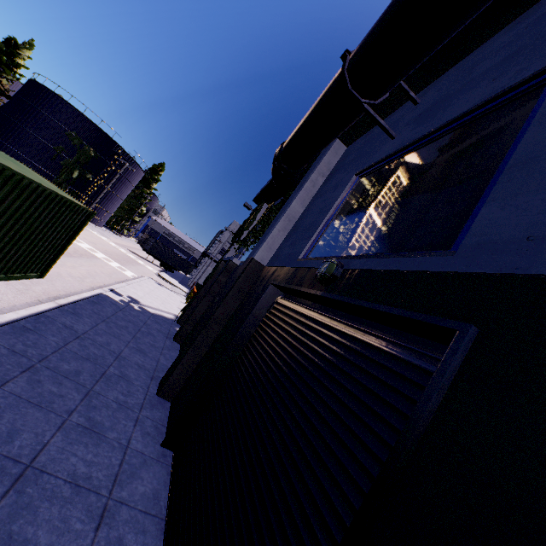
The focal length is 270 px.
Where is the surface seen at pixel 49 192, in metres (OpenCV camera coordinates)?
(-4.72, -1.71, 5.78)

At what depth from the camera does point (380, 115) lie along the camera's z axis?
7.50 meters

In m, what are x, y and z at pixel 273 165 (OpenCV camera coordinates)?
(0.02, -4.04, 10.30)

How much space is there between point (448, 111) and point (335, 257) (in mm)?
2979

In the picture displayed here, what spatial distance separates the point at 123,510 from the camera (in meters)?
4.22

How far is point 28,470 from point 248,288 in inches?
232

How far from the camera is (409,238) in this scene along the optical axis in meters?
3.46

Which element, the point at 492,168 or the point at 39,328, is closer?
the point at 492,168

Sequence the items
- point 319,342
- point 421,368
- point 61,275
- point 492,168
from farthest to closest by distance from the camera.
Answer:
point 61,275 → point 319,342 → point 492,168 → point 421,368

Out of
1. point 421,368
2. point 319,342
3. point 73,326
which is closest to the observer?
point 421,368

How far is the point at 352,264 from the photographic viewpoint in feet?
13.0

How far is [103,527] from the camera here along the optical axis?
3828 mm

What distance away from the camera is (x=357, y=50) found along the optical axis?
512cm

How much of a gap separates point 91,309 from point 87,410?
6286mm

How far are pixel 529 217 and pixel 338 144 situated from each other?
8.19m

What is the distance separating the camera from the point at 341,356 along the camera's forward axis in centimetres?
337

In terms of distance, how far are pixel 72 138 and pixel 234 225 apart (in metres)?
26.6

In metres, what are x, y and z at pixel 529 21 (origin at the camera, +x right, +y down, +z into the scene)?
(3.78, -3.71, 4.03)

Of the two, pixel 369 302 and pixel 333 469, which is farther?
pixel 369 302

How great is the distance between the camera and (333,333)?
3820 millimetres

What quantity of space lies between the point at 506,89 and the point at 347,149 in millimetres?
5938

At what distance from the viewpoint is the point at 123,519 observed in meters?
4.09
